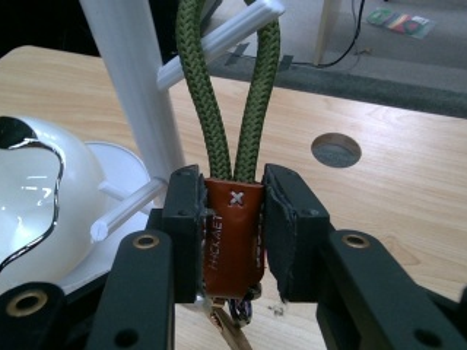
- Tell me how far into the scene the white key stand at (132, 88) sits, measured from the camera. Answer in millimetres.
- Approx. 107 millimetres.
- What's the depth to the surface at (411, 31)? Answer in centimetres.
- Approx. 160.3 centimetres.
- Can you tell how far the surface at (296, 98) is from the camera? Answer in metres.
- Approx. 0.392 metres.
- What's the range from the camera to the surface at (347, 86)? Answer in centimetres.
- Approx. 138.0 centimetres.
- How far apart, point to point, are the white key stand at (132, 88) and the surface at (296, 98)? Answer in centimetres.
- Approx. 31.2 centimetres.
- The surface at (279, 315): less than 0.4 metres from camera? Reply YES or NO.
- YES.
